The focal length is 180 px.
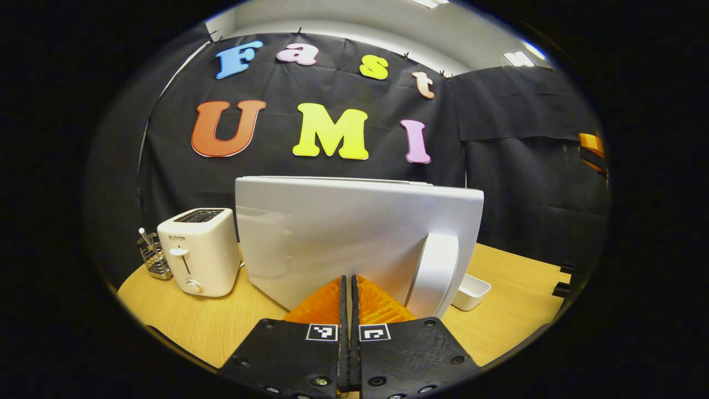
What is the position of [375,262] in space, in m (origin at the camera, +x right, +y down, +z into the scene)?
(0.019, 0.059, 0.141)

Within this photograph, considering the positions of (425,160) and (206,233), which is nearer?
(206,233)

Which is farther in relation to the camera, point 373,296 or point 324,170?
point 324,170

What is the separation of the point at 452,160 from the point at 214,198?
1.370 meters

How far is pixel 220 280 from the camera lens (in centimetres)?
23.1

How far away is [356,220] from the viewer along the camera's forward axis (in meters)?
0.144

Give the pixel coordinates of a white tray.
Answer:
(471,291)

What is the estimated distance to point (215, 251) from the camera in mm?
238

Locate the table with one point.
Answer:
[183, 316]

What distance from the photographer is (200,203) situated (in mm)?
520

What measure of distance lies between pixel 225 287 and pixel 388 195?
35.3cm

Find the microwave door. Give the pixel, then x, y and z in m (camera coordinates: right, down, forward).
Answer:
(354, 233), at (0.002, 0.030, 0.146)

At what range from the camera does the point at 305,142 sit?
0.720 metres

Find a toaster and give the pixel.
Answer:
(200,250)

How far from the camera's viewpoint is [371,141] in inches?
33.11

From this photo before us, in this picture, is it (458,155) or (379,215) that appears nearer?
(379,215)

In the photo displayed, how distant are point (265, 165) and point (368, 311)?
0.715 metres

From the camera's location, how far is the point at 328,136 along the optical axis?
2.499ft

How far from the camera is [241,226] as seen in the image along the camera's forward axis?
0.790ft

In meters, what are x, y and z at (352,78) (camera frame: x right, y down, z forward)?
(0.000, -0.793, 0.781)

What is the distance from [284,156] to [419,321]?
75.3 cm
